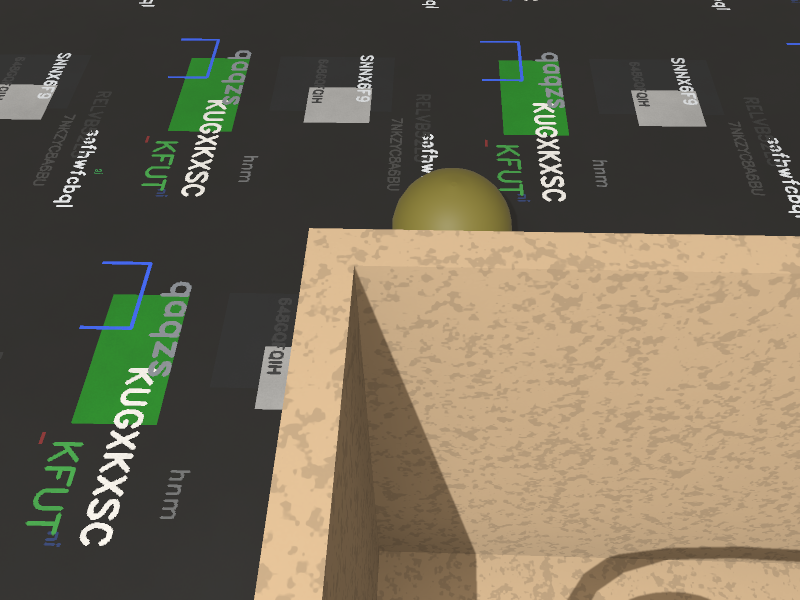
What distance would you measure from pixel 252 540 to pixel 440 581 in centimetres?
7.6

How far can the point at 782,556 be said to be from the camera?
30.4cm

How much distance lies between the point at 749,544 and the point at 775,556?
1.7cm

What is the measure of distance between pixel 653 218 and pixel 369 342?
268 millimetres

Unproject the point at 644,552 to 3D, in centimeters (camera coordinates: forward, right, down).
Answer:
(30.6, 9.2, 9.5)

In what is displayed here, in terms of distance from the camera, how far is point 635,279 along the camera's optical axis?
0.18 meters

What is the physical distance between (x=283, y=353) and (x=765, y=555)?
21.6 centimetres

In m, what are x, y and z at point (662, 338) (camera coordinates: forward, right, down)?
(0.202, 0.065, 0.010)

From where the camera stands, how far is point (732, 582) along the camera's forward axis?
12.01 inches

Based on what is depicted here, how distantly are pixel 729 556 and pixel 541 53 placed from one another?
337 mm

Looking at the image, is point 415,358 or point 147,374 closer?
point 415,358

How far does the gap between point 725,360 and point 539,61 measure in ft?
1.16

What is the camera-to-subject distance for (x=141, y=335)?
1.265ft

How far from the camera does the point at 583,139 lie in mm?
470

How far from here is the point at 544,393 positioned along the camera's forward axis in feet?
0.73

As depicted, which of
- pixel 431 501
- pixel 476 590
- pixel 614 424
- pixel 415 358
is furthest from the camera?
pixel 476 590

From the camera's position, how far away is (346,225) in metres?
0.43

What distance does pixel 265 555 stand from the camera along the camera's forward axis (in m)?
0.14

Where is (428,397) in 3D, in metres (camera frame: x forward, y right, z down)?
(0.227, 0.008, 0.027)

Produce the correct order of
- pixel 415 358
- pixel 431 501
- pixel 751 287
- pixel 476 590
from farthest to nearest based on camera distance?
pixel 476 590
pixel 431 501
pixel 415 358
pixel 751 287

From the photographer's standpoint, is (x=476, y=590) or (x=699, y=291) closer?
(x=699, y=291)

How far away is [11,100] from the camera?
19.70 inches

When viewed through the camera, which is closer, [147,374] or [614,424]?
[614,424]
